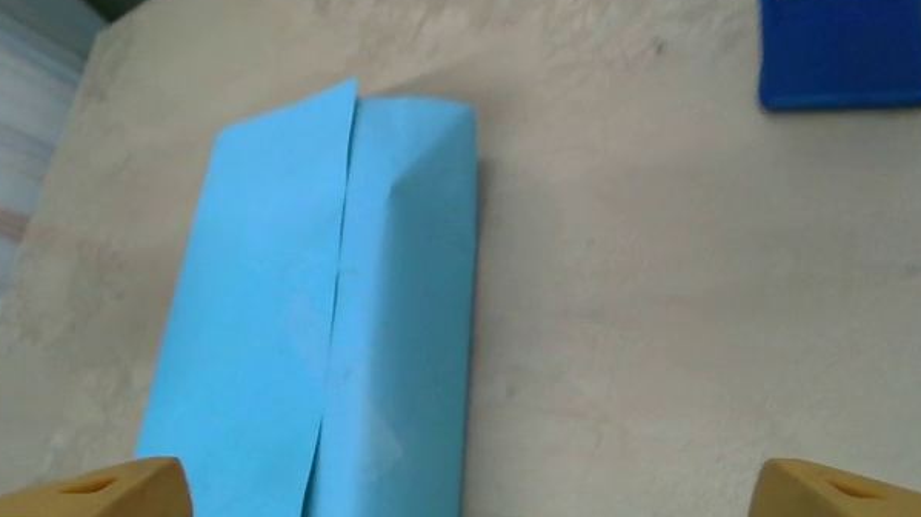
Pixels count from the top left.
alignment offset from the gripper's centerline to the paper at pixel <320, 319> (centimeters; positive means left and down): [+6, +6]
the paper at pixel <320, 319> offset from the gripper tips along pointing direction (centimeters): 15
